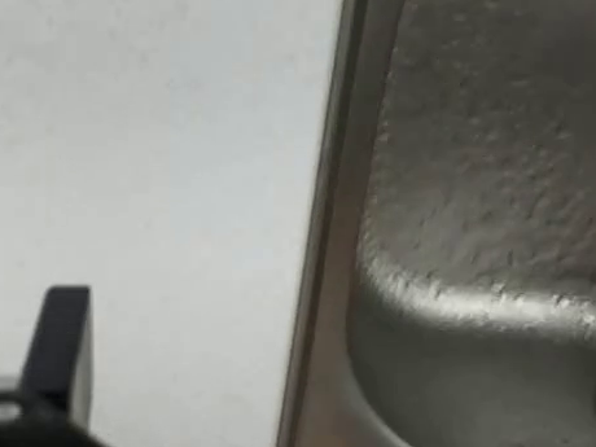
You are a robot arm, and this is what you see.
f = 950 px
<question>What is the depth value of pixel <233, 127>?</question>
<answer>~43.3cm</answer>
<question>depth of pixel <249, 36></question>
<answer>~41.7cm</answer>
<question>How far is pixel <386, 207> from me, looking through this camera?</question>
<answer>~66.3cm</answer>
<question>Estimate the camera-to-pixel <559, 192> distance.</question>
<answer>~66.9cm</answer>
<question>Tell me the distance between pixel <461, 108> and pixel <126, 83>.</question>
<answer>~28.5cm</answer>
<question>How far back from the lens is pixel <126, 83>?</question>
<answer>~42.2cm</answer>
